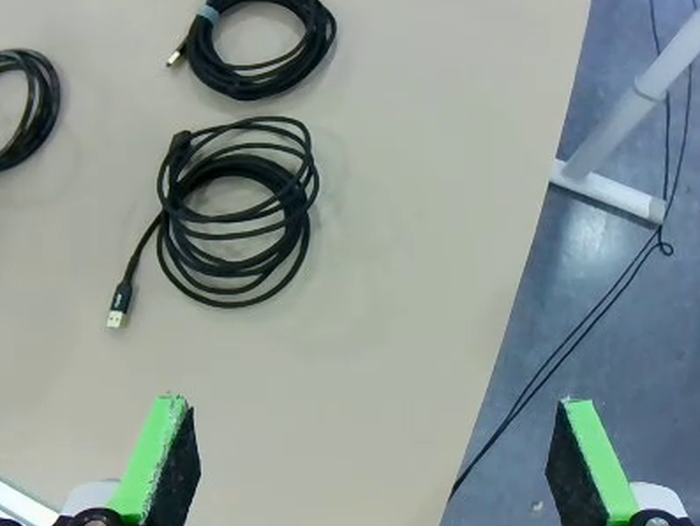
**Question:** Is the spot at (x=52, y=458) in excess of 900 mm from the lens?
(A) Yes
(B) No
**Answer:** (B)

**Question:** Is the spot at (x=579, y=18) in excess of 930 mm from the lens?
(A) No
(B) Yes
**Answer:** (A)

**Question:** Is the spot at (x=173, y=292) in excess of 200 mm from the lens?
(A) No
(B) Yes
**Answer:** (B)

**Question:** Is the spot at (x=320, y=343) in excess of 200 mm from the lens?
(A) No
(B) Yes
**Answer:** (B)

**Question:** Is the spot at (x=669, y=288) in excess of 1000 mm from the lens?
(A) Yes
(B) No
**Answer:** (A)

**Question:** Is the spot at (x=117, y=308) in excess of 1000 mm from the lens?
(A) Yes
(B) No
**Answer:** (B)

